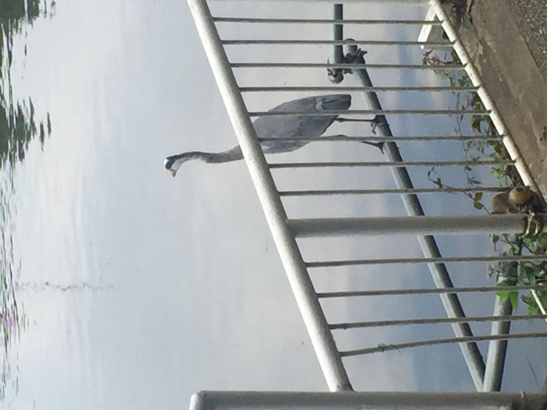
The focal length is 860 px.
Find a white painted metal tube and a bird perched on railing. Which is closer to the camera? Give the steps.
White painted metal tube: pixel (409, 224), depth ≈ 266.1 cm
Bird perched on railing: pixel (281, 130), depth ≈ 355.7 cm
Compare the depths: 266.1 < 355.7
Answer: white painted metal tube
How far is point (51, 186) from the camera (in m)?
4.068
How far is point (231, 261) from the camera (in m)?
4.091
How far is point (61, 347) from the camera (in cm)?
395.2
